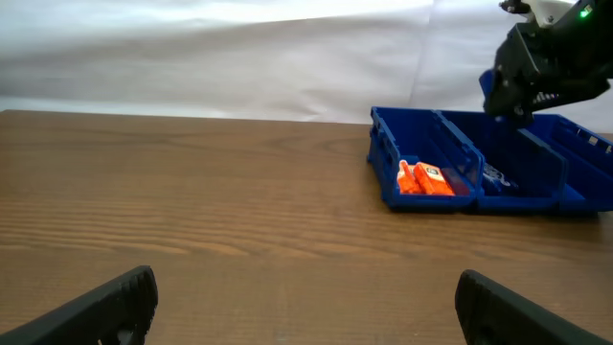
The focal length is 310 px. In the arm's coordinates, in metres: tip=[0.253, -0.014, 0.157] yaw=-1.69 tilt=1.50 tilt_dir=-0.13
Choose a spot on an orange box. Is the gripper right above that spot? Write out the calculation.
Orange box: at (428, 173)
Spot straight below the gripper: below the picture
Error right in the picture ≈ 0.153 m
Error up in the picture ≈ 0.279 m
Picture right, in the arm's axes = (cos(yaw), sin(yaw)) = (cos(-1.69), sin(-1.69)) = (-0.119, -0.993)
Picture up, in the arm's axes = (-sin(yaw), cos(yaw)) = (0.993, -0.119)
Move = error right * picture right + error up * picture up = 0.153 * (-0.119, -0.993) + 0.279 * (0.993, -0.119) = (0.259, -0.185) m
Target = tip + move = (0.253, -0.014) + (0.259, -0.185) = (0.512, -0.199) m
Distance to move = sqrt(0.259^2 + (-0.185)^2) = 0.318 m
Lined up (within 0.02 m)? 0.318 >= 0.02, so no
